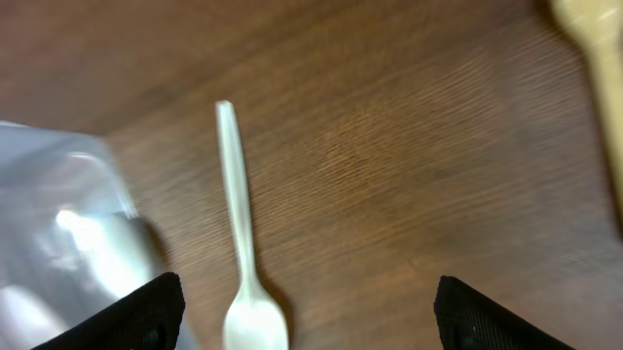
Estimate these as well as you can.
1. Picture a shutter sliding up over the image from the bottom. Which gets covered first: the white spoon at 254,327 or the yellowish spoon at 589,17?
the white spoon
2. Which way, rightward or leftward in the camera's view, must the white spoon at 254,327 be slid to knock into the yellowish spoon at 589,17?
rightward
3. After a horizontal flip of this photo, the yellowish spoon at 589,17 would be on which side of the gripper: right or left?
left
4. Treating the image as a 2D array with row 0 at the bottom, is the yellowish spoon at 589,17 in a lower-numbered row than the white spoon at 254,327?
no
